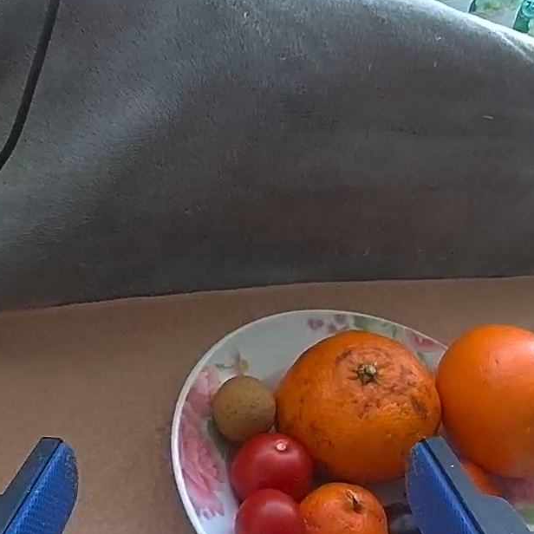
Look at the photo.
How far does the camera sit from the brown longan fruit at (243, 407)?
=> 21.2 centimeters.
